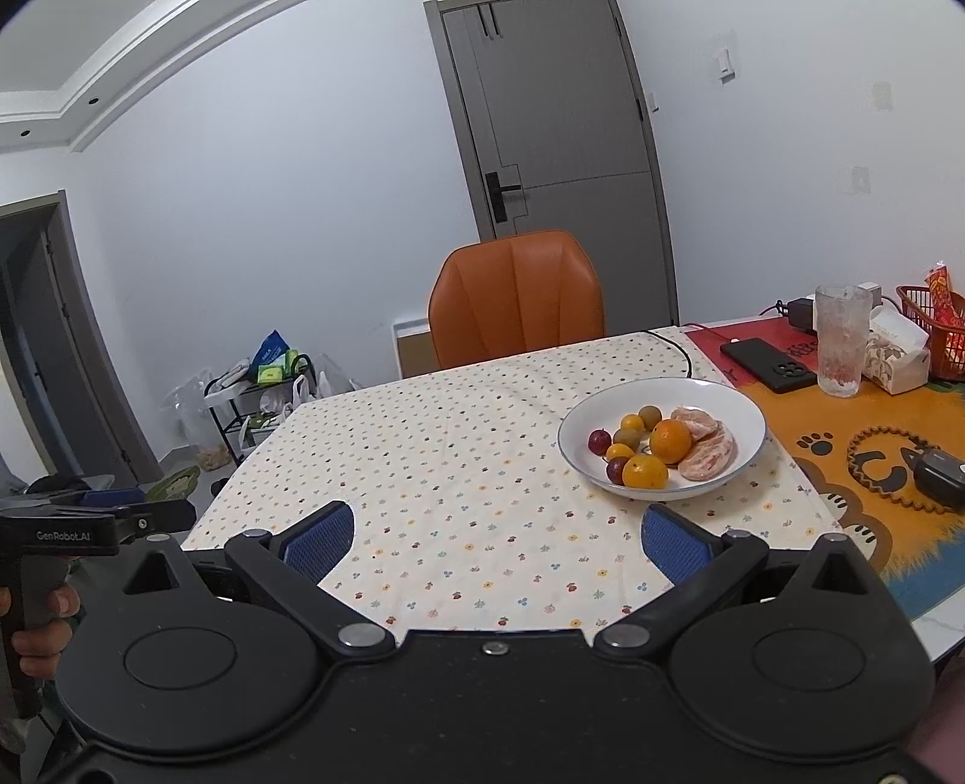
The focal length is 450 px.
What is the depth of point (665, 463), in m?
0.39
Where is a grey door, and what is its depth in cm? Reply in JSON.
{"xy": [561, 121], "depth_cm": 172.2}
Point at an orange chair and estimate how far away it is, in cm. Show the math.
Position in the image: (516, 299)
Opposite edges: (427, 313), (598, 279)
Apparent span = sqrt((598 - 427)^2 + (313 - 279)^2) = 174 px
Actual span: about 45.8 cm
Depth = focal length * actual span / apparent span = 450 * 45.8 / 174 = 118.4 cm
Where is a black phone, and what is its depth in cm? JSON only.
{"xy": [769, 365], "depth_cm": 51.8}
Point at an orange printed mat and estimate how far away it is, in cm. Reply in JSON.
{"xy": [845, 435], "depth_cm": 36.7}
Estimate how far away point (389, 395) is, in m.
0.74
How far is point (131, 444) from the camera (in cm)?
224.8
